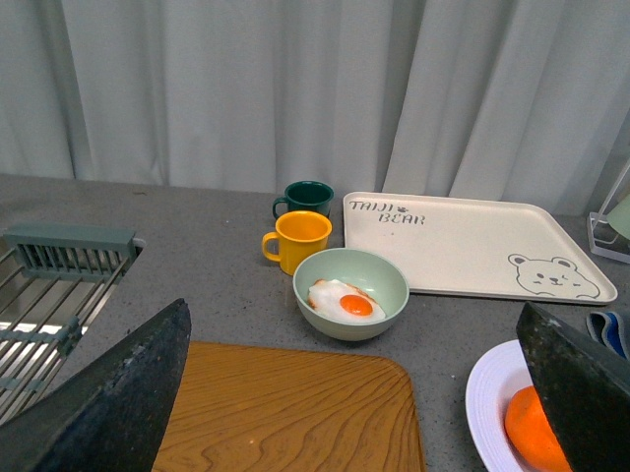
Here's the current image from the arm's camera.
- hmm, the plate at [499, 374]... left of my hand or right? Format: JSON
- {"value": "right"}
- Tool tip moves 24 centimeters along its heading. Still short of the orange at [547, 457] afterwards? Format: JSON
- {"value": false}
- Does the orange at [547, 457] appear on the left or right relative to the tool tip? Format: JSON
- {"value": "right"}
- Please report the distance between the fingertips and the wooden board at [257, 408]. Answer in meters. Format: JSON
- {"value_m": 0.296}
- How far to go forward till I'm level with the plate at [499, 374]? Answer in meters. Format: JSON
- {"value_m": 0.189}
